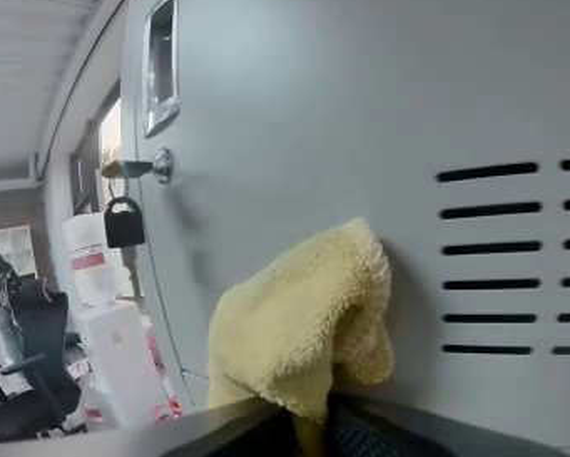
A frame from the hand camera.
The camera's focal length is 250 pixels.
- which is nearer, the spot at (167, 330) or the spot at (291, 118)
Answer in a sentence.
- The spot at (291, 118) is closer to the camera.
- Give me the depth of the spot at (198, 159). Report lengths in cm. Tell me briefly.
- Somewhere near 12.9 cm.
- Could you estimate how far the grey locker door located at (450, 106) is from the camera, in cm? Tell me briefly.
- Estimated at 6.2 cm.
